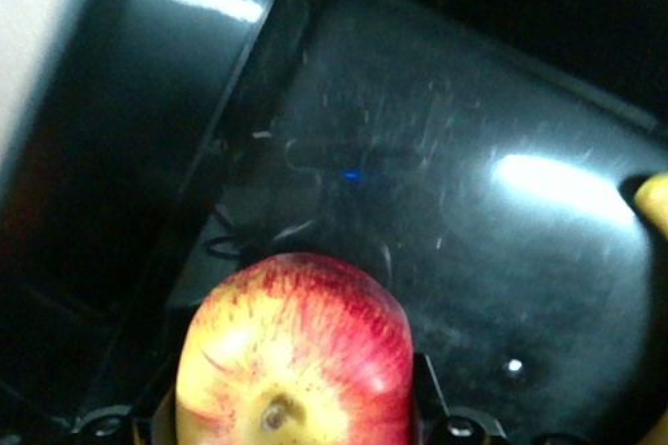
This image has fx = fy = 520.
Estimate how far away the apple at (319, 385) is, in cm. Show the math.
Real size ≈ 6.1 cm
Edge pixels: (177, 385), (410, 385)
Size in the image = 410 - 177 = 233 px
Distance = focal length × real size / size in the image = 520 × 6.1 / 233 = 13.6 cm
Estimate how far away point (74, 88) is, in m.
0.115
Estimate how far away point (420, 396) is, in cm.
13.5
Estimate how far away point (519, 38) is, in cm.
18.2
